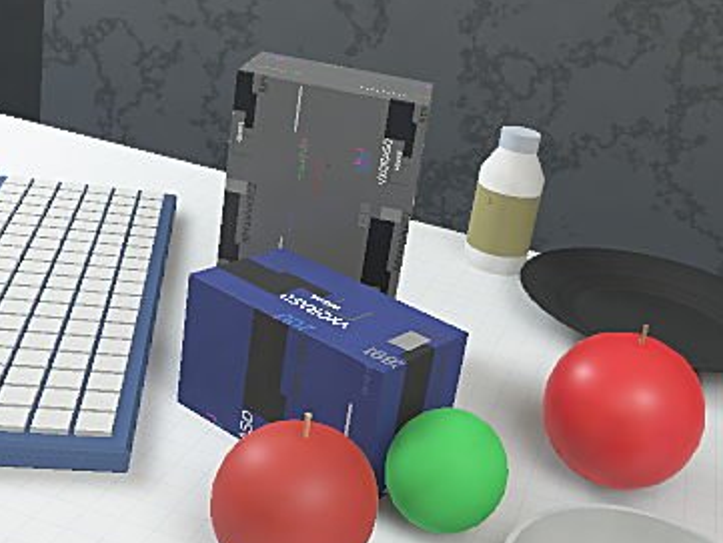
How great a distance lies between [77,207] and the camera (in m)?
0.74

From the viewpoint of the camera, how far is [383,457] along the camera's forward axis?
18.84 inches

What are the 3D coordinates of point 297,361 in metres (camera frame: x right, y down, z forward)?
(-0.030, 0.042, 0.483)

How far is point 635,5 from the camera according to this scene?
950 millimetres

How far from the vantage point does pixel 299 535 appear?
39.4cm

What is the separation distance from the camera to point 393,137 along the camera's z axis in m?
0.56

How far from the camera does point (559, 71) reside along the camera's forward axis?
992 millimetres

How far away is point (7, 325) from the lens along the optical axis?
0.56 meters

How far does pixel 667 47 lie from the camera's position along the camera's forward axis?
3.124 feet

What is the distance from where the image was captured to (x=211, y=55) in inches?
43.52

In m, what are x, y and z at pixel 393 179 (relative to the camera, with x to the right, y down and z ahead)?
(0.018, -0.051, 0.564)

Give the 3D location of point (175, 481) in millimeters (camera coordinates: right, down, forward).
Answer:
(-86, 97, 482)
